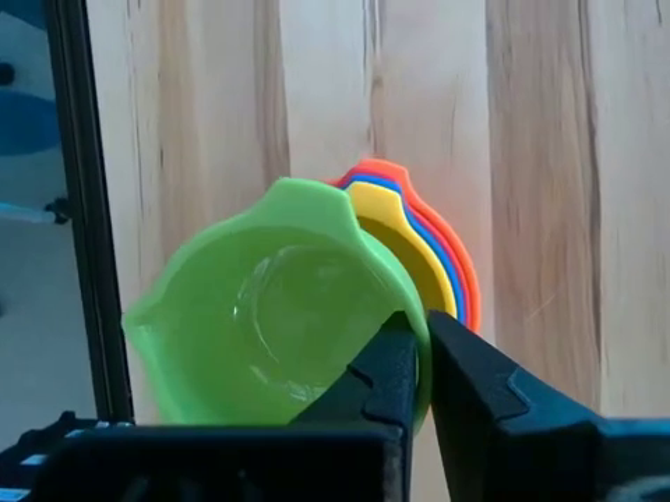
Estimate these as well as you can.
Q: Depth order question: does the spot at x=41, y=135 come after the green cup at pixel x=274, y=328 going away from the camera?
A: yes
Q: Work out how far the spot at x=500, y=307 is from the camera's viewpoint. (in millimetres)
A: roughly 192 millimetres
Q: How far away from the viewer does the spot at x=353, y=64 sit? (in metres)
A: roughly 0.197 metres
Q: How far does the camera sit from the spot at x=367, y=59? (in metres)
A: roughly 0.195 metres
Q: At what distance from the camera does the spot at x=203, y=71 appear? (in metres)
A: roughly 0.215 metres
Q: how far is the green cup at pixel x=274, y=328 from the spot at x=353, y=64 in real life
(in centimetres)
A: roughly 12.6 centimetres
